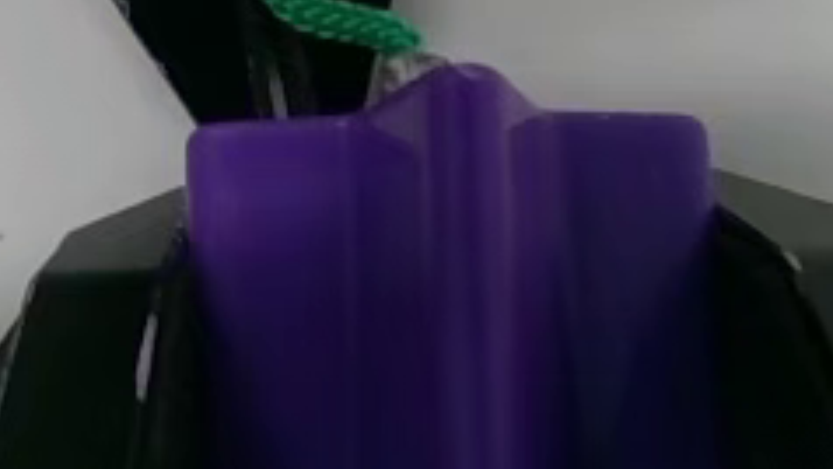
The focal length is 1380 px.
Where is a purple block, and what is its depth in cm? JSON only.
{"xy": [453, 278], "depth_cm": 7.6}
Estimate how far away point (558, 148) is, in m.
0.081
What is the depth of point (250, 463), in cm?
7.9
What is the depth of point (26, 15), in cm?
10.5
